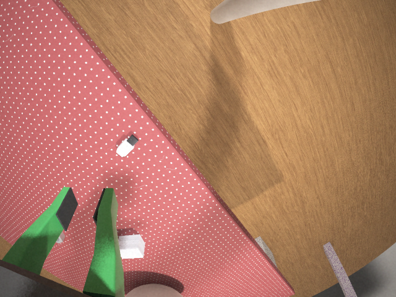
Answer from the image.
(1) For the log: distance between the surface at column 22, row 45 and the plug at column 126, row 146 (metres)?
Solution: Looks like 0.219 metres.
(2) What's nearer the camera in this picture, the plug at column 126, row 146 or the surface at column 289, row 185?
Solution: It's the plug at column 126, row 146.
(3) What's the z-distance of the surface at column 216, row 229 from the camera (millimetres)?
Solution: It's 404 millimetres away.
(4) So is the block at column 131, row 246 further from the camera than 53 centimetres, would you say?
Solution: No
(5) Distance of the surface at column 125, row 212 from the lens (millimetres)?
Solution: I'd estimate 363 millimetres.
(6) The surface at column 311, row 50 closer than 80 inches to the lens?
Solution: Yes
